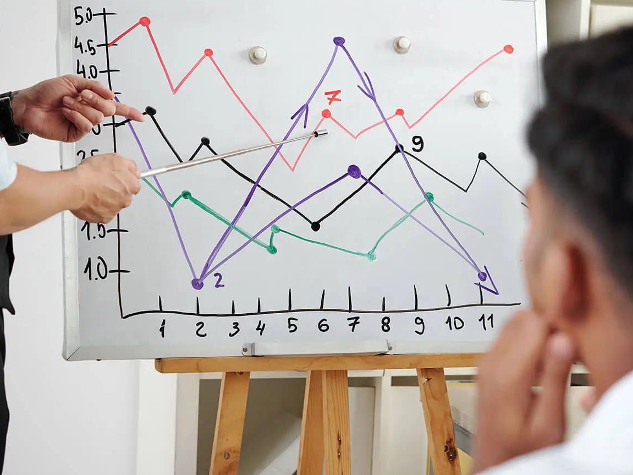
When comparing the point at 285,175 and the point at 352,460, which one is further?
the point at 352,460

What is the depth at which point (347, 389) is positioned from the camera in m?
1.53

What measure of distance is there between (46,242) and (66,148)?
0.82 m

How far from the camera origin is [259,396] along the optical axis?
2.44m

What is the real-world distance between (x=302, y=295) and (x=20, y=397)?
1.08m

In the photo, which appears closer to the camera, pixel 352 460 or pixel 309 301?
pixel 309 301

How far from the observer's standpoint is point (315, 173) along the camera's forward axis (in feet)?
5.05

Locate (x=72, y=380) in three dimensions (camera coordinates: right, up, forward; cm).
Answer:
(-58, -34, 231)

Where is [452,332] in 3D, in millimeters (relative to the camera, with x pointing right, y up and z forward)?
(224, -155, 1532)

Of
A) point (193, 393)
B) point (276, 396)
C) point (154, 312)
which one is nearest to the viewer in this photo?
point (154, 312)

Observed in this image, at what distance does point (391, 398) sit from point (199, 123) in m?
0.84

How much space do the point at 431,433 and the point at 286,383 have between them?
0.93 metres

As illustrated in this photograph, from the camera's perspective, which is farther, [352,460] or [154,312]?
[352,460]

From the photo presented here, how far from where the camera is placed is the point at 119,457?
92.6 inches

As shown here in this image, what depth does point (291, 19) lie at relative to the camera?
157 cm

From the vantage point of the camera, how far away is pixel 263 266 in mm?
1509

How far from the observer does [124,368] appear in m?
2.32

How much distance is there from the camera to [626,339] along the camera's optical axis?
1.92 ft

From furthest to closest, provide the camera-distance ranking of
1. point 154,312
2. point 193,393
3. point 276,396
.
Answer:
point 276,396
point 193,393
point 154,312

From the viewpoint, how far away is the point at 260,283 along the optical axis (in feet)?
4.93

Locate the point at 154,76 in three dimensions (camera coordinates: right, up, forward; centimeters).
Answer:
(-26, 26, 152)

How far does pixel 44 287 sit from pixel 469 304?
1.14 meters

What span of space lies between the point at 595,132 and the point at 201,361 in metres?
1.03
